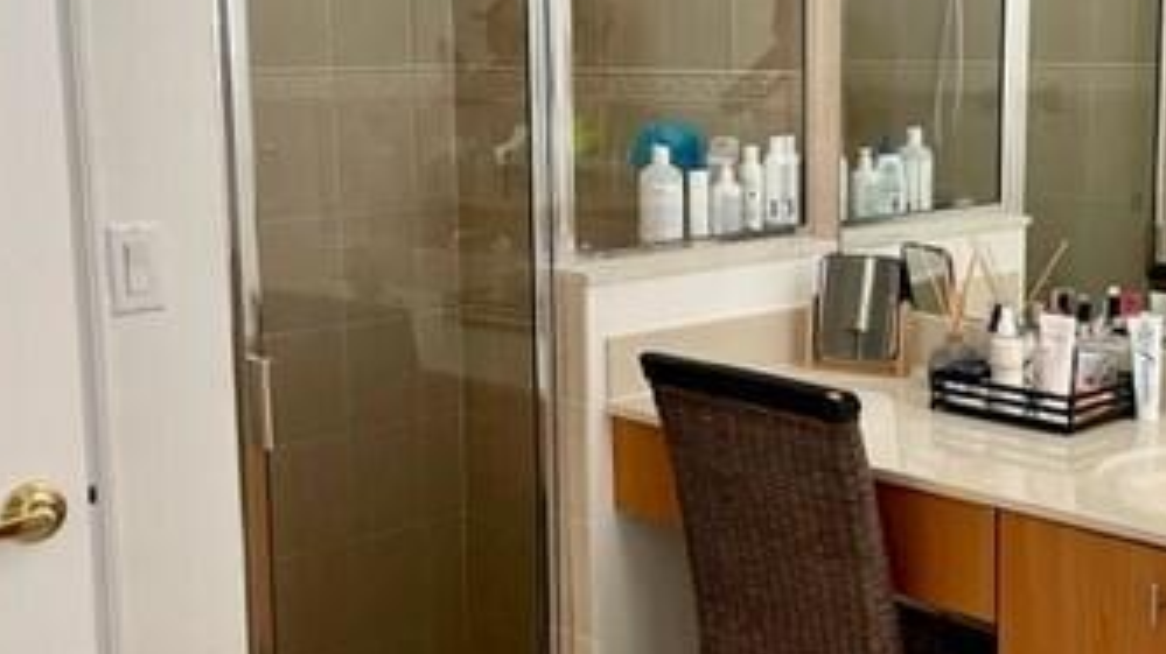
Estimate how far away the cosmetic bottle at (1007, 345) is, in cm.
255.1
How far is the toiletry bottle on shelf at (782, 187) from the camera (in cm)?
298.2
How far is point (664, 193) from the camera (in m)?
2.857
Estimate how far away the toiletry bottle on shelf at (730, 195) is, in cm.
291.7
